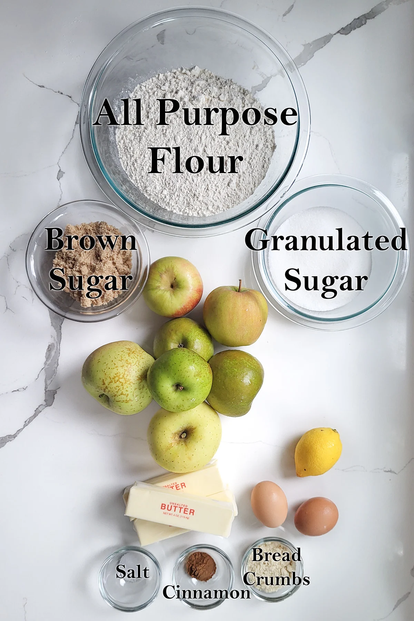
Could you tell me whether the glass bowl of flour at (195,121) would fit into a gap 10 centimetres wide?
No.
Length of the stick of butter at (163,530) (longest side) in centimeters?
11.7
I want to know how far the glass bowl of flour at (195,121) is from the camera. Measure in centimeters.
66.1
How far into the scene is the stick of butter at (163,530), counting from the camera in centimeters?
67.4
